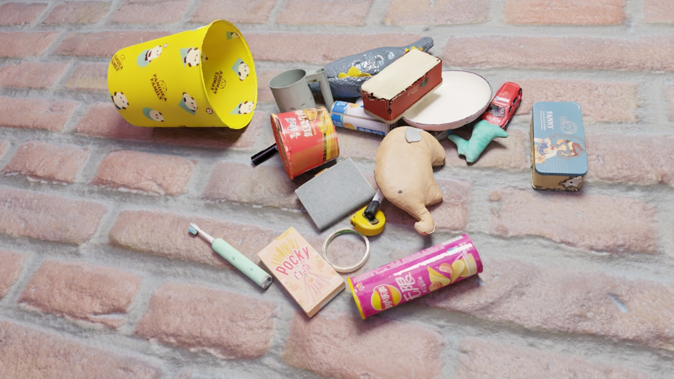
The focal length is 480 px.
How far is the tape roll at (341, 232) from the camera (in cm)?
87.2
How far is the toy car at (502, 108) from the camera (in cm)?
96.5
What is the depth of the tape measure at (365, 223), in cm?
88.0
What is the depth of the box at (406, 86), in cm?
96.6
